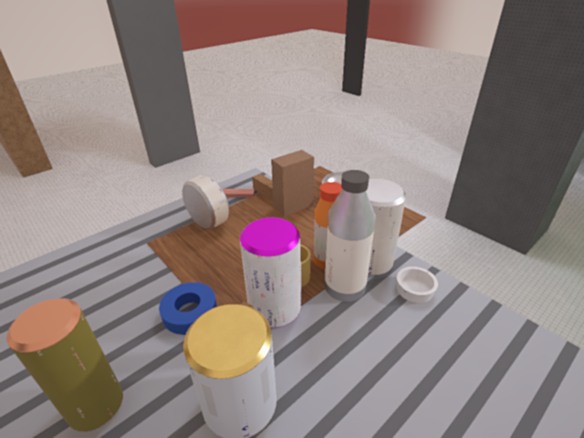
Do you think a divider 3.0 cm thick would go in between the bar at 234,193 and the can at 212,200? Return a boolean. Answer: true
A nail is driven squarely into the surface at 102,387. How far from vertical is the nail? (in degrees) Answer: approximately 90 degrees
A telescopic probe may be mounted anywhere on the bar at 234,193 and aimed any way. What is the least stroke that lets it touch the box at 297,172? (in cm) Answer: approximately 5.2 cm
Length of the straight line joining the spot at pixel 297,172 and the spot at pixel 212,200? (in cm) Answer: approximately 14.4 cm
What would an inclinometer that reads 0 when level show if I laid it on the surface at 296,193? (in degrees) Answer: approximately 90 degrees
